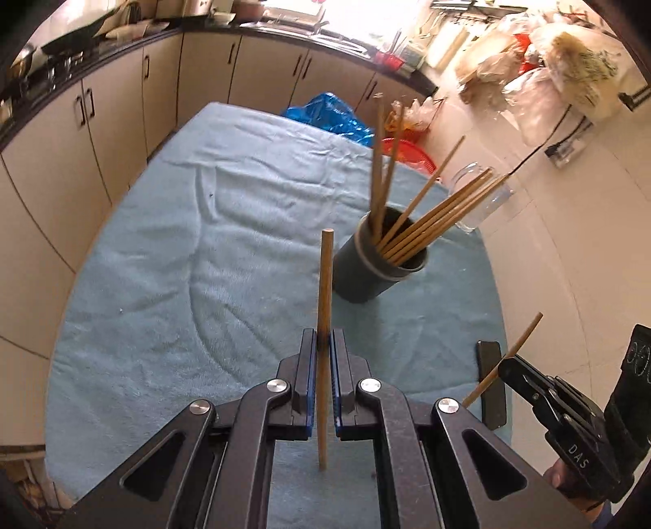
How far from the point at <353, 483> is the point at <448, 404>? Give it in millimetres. Roughly 232 mm.
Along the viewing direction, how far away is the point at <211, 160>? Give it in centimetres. It's 33.9 cm away.
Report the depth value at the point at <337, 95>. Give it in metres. I'd say 1.126 m.
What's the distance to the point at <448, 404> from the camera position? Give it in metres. I'd estimate 0.066 m.
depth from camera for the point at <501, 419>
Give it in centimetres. I'd say 29.6 cm.
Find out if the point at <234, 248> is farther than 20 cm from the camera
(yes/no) yes
